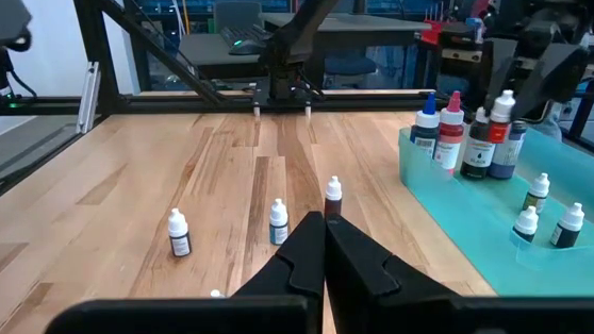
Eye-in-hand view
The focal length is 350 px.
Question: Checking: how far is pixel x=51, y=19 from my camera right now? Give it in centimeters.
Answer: 225.7 centimeters.

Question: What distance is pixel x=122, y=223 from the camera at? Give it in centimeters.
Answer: 38.0 centimeters.

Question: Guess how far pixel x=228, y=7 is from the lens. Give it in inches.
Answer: 66.3 inches.

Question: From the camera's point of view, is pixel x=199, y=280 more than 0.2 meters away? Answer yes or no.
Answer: Yes.

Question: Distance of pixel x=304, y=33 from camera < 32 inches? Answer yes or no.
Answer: Yes.

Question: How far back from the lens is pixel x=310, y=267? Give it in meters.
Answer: 0.069 meters.

